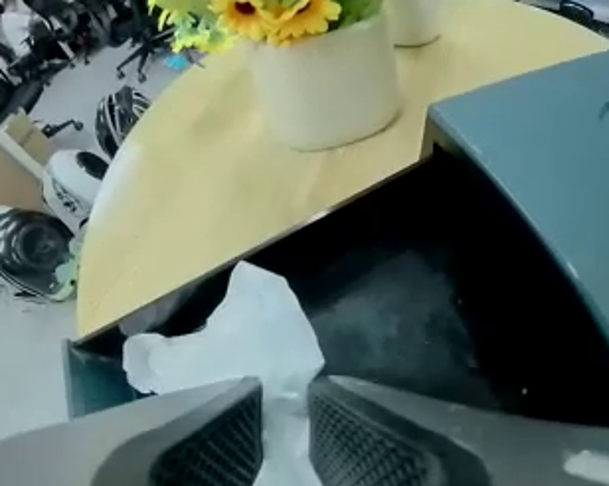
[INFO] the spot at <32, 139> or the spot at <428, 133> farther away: The spot at <32, 139>
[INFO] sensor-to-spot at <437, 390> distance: 12.4 cm
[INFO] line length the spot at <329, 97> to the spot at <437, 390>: 16.9 cm
